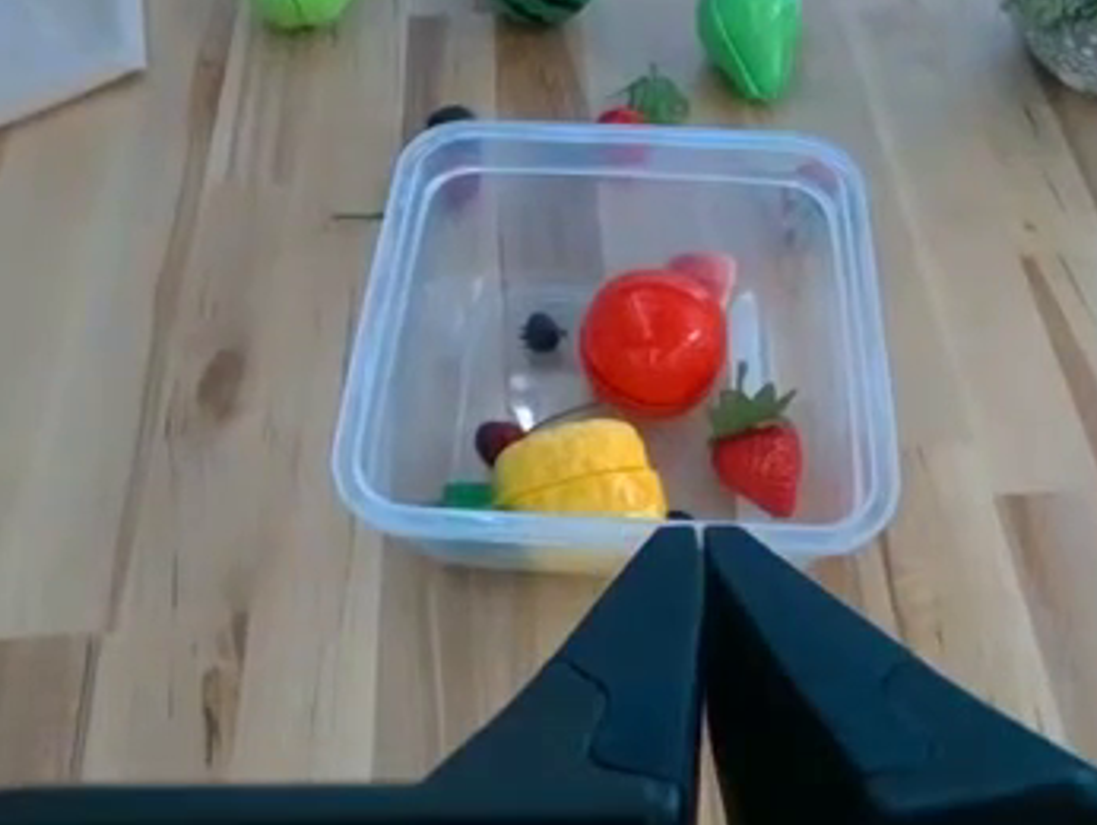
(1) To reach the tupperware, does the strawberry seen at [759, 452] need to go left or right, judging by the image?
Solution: left
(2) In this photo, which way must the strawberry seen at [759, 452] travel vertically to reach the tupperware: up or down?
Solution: up
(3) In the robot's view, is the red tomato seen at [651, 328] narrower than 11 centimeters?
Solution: yep
